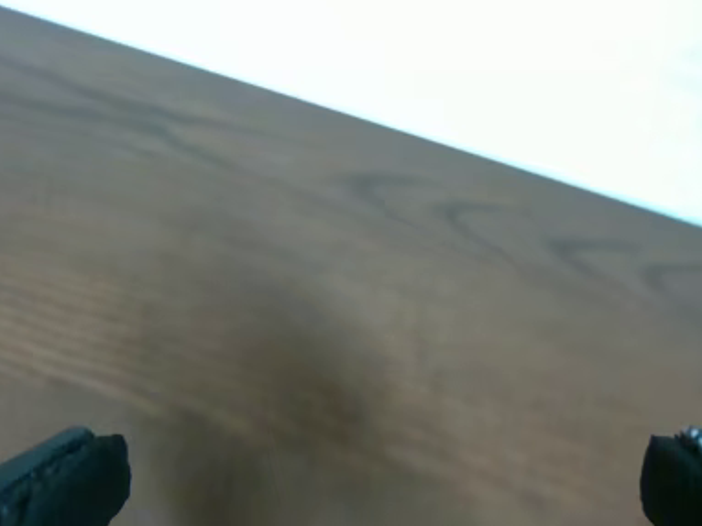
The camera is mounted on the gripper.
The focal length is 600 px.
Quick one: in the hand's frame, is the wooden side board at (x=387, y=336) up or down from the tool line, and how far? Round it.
17 cm down.

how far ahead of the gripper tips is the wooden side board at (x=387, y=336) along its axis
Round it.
Approximately 30 cm.

